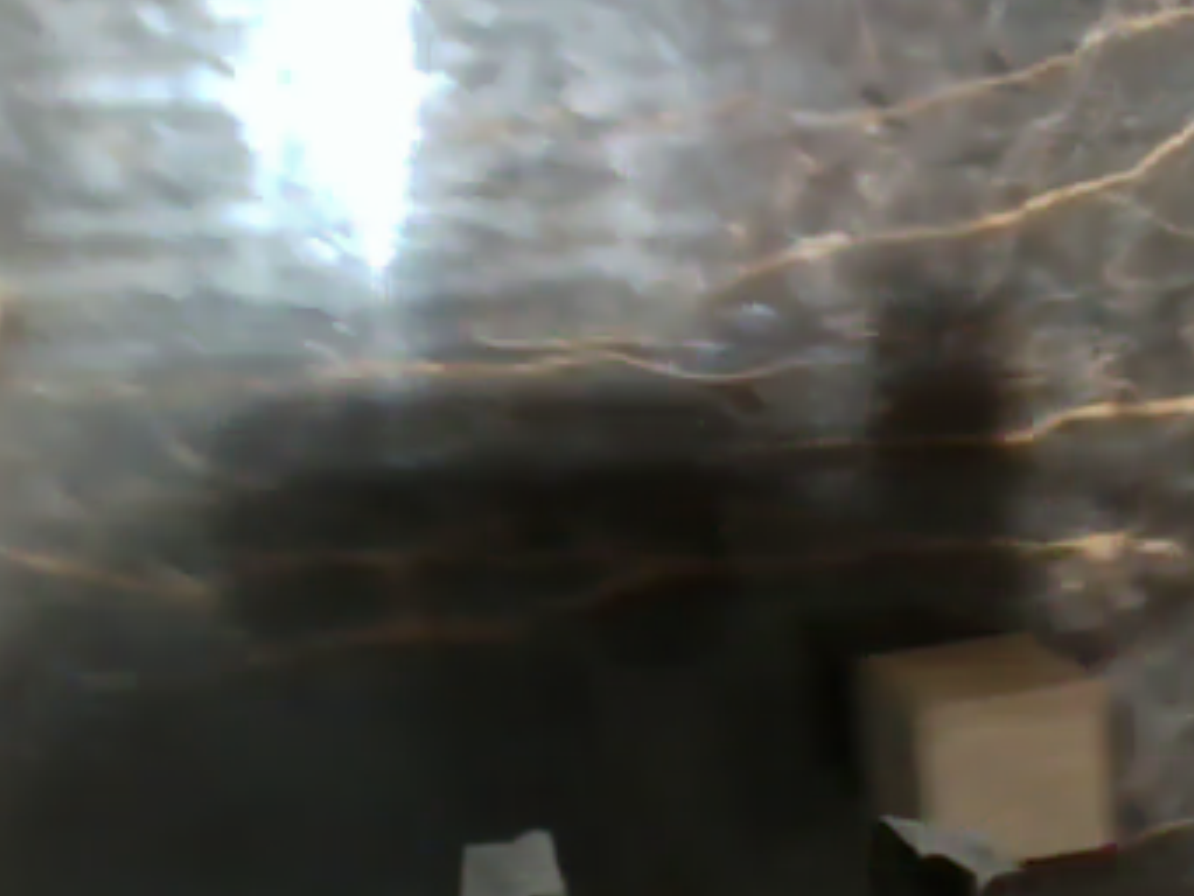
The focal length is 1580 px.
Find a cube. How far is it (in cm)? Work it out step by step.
Position in the image: (982, 712)
Edge pixels: (863, 747), (1108, 747)
Size in pixels = 1108 − 863 = 245 px
Actual size ≈ 4.2 cm
Distance = focal length × actual size ÷ size in pixels = 1580 × 4.2 ÷ 245 = 27.1 cm
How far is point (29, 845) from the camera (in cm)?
28.5
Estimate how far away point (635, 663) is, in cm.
28.7
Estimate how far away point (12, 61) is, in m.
0.260
